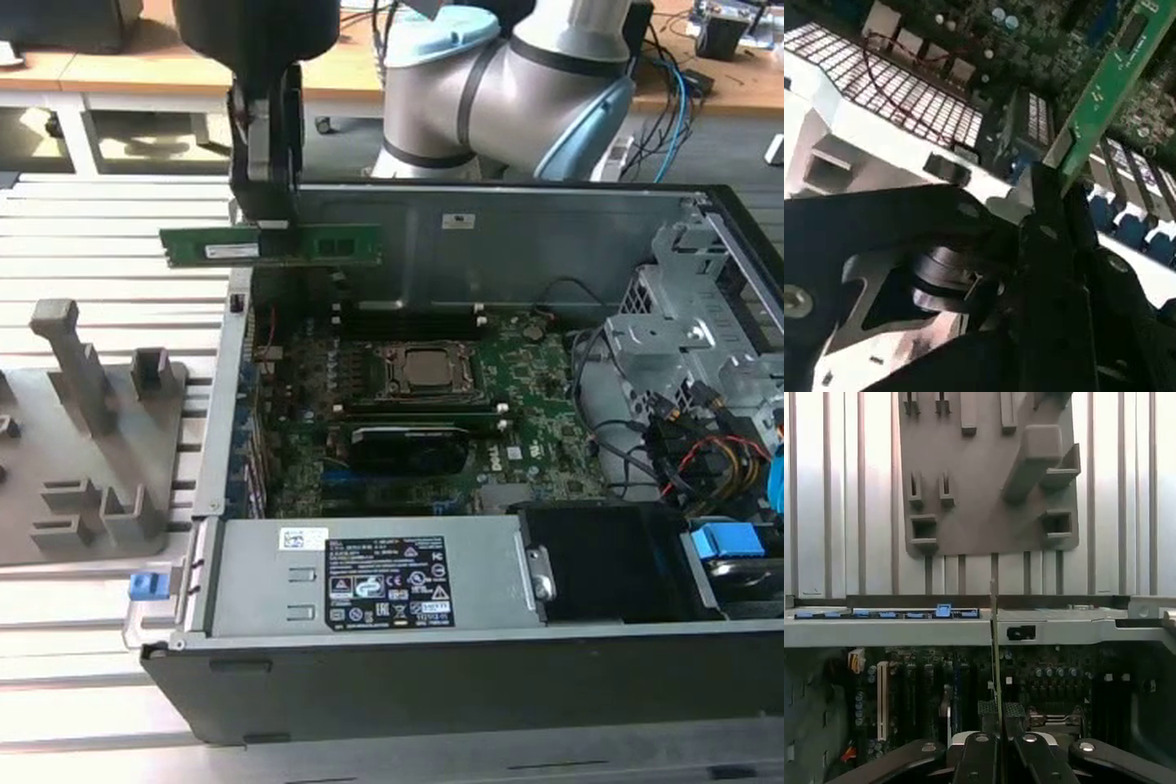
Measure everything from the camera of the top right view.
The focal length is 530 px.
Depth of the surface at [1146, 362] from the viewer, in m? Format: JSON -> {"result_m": 0.089}
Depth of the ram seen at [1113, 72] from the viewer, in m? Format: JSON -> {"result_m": 0.156}
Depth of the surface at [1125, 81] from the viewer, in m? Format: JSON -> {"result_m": 0.151}
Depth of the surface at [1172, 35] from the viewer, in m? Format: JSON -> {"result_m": 0.332}
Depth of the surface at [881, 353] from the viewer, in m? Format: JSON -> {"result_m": 0.477}
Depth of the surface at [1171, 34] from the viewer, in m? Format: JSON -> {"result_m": 0.332}
